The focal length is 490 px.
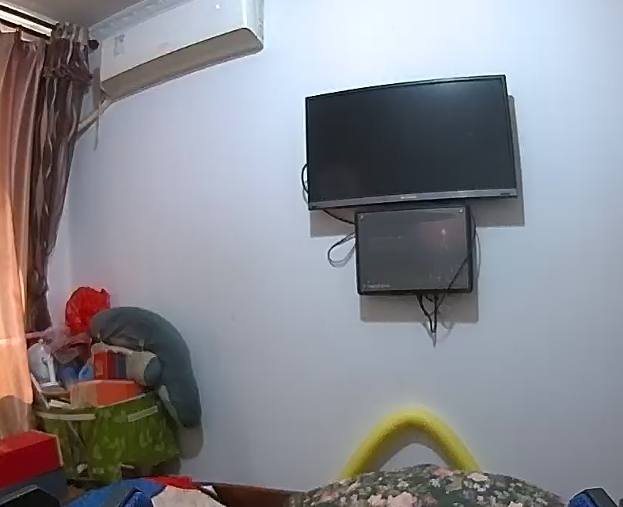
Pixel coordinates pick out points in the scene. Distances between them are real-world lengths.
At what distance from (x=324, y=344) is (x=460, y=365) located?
505mm

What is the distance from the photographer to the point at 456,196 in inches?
62.26

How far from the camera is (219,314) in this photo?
1.964m

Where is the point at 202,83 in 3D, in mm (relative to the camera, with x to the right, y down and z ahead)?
(-496, -783, 2101)

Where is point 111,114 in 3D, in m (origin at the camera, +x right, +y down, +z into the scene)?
(-1.017, -0.747, 2.304)

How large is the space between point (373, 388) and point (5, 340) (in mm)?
1516

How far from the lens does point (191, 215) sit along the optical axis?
6.739ft

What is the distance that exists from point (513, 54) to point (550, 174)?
48.7 centimetres

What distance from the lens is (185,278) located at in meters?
2.039

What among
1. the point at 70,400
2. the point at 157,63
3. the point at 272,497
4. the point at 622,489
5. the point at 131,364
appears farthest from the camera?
the point at 157,63

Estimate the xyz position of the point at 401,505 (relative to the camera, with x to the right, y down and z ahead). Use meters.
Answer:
(0.153, 0.429, 0.754)

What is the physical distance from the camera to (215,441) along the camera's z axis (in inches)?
76.43

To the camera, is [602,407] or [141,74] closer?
[602,407]

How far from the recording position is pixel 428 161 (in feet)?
5.325

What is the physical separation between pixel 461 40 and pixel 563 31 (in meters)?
0.392

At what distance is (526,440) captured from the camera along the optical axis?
4.921 feet

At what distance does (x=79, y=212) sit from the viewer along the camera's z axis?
2.325 m

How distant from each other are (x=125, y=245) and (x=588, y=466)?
2.144 m

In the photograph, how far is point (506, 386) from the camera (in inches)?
60.75

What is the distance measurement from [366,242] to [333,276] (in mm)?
206

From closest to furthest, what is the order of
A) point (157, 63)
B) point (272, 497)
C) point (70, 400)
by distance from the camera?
point (272, 497), point (70, 400), point (157, 63)

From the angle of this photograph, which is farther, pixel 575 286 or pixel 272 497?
pixel 575 286

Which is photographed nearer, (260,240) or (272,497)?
(272,497)
